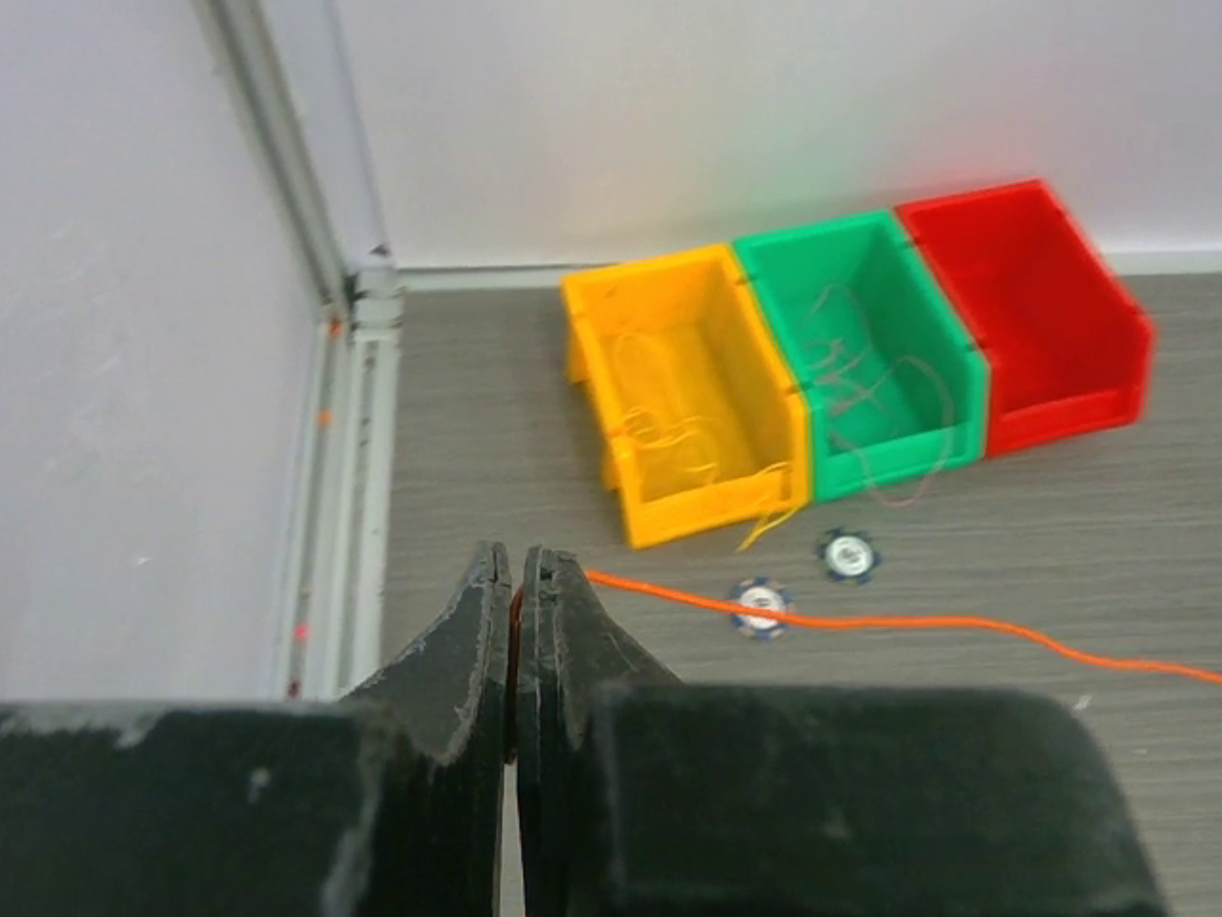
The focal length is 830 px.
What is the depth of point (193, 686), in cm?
41.9
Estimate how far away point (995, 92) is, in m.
0.54
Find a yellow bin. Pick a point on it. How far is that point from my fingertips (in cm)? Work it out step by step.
Where the fingertips would meet: at (526, 562), depth ~ 14.9 cm
Yellow bin: at (676, 362), depth ~ 60.4 cm
Forward = object depth - fingertip depth = 60.4 - 14.9 = 45.5 cm
Right of the fingertips ~ 10.0 cm
Down from the fingertips ~ -9.0 cm
Distance = sqrt(forward**2 + right**2 + down**2) = sqrt(45.5**2 + 10.0**2 + (-9.0)**2) = 47.4 cm
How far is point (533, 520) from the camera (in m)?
0.56
